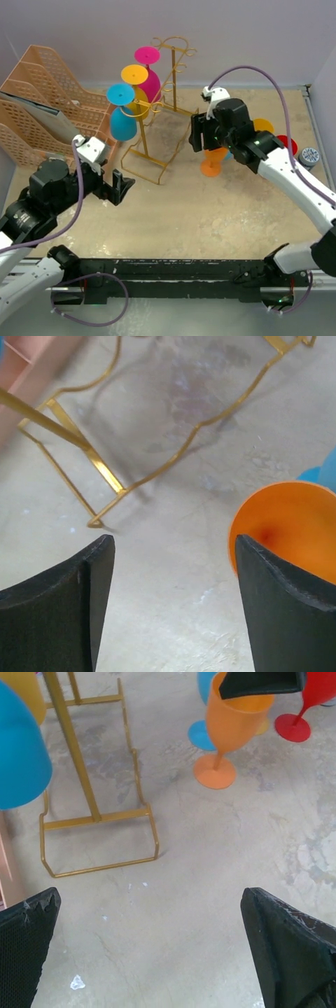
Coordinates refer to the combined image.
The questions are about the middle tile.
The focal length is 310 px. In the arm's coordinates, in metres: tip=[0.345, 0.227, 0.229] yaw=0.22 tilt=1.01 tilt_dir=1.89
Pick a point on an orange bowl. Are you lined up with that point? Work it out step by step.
Orange bowl: pixel (295, 533)
Spot straight below the gripper: (205, 540)
Error right in the image ≈ 0.087 m
Error up in the image ≈ 0.006 m
Image right, in the arm's axes = (cos(yaw), sin(yaw)) = (cos(0.22), sin(0.22)) = (0.976, 0.218)
Image up, in the arm's axes = (-sin(yaw), cos(yaw)) = (-0.218, 0.976)
Move = error right × image right + error up × image up = 0.087 × (0.976, 0.218) + 0.006 × (-0.218, 0.976) = (0.084, 0.025) m
Target = tip + move = (0.345, 0.227) + (0.084, 0.025) = (0.429, 0.252) m
Distance to move = √(0.084² + 0.025²) = 0.088 m
Lined up (within 0.02 m)? 0.088 ≥ 0.02, so no
